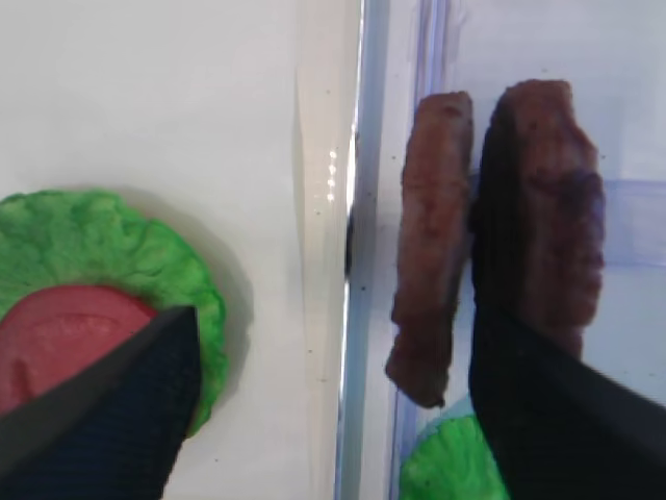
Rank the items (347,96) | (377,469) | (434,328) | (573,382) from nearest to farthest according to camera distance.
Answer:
(573,382), (434,328), (347,96), (377,469)

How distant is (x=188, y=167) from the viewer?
21.2 centimetres

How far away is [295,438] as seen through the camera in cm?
22.5

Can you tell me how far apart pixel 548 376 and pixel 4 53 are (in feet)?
0.779

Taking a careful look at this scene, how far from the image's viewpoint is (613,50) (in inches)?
7.42

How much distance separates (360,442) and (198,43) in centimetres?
18.0

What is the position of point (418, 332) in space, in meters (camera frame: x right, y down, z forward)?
(0.020, 0.023, 0.120)

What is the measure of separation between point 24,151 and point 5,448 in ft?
0.625

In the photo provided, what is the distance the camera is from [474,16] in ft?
0.631

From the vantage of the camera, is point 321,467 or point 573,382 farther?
point 321,467

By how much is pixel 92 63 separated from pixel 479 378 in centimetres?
19.2

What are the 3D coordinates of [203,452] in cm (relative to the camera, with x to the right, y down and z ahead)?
(-6.0, 9.8, 23.0)

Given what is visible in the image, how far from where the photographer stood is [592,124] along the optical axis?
19.3 centimetres

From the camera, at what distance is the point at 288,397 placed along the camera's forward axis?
22.2 cm

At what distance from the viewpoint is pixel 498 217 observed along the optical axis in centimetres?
14.0

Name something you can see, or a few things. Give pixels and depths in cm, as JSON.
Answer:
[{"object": "outer patty", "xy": [546, 188], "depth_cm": 10.9}]

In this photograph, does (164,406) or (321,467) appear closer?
(164,406)

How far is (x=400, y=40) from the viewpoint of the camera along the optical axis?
196mm
